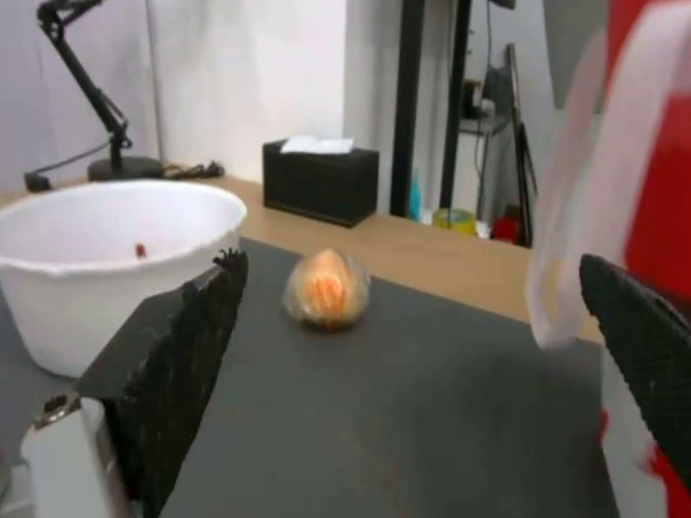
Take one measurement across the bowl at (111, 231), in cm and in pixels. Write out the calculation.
Real span: about 21.0 cm
Endpoints: (11, 314), (173, 181)
Span in pixels = sqrt((173 - 11)^2 + (314 - 181)^2) = 210 px
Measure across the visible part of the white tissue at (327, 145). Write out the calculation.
Real span: about 13.0 cm
Endpoints: (284, 144), (353, 146)
Span in pixels = sqrt((353 - 284)^2 + (146 - 144)^2) = 69 px
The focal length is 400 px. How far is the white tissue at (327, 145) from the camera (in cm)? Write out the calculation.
Distance from the camera = focal length * real span / span in pixels = 400 * 13.0 / 69 = 75.4 cm
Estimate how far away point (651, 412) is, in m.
0.09
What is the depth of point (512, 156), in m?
2.71
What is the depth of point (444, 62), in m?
1.40
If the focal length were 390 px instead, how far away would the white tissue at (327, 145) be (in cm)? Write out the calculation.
Distance from the camera = focal length * real span / span in pixels = 390 * 13.0 / 69 = 73.5 cm
